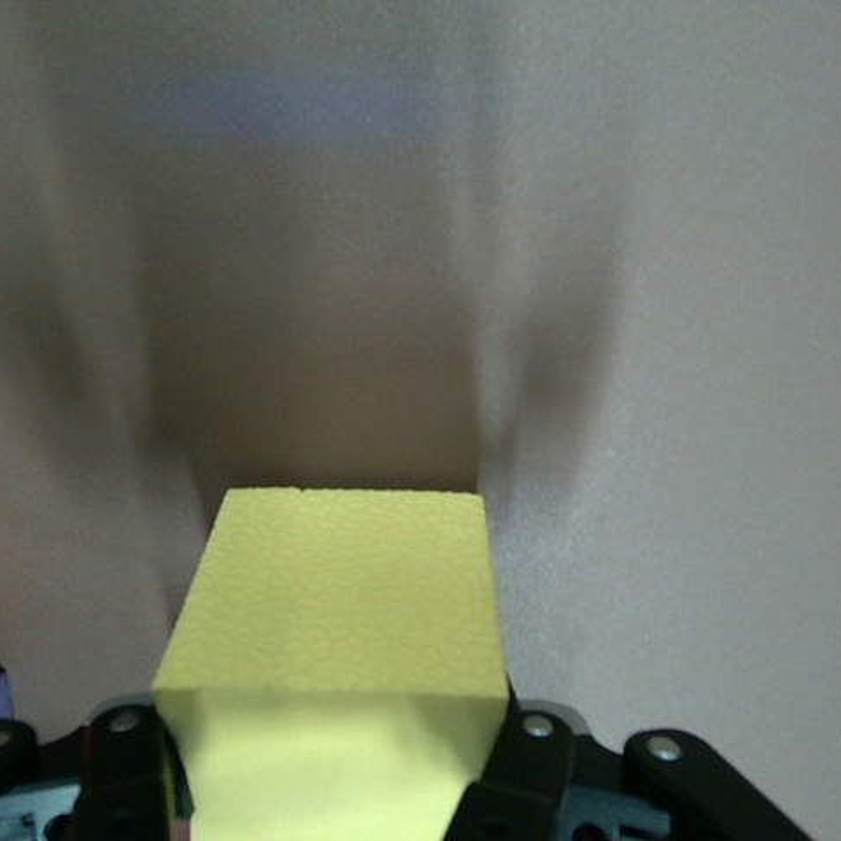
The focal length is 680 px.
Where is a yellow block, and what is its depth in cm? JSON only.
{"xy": [330, 691], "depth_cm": 11.1}
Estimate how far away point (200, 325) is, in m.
0.151
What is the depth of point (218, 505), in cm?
16.9
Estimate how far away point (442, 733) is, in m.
0.114
